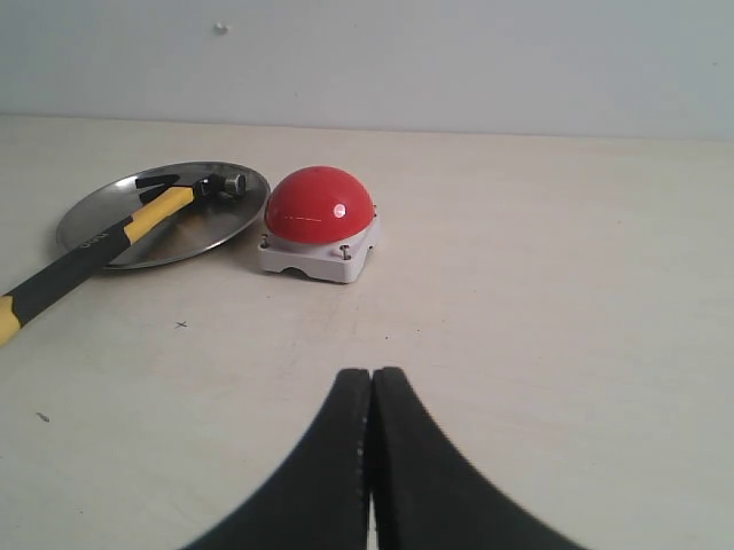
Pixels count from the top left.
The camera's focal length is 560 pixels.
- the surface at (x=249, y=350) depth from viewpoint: 39 cm.
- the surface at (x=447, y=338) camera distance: 38 cm.
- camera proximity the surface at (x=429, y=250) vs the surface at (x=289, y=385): The surface at (x=289, y=385).
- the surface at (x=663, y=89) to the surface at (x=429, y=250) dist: 32 cm.
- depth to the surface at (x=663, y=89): 59 cm.
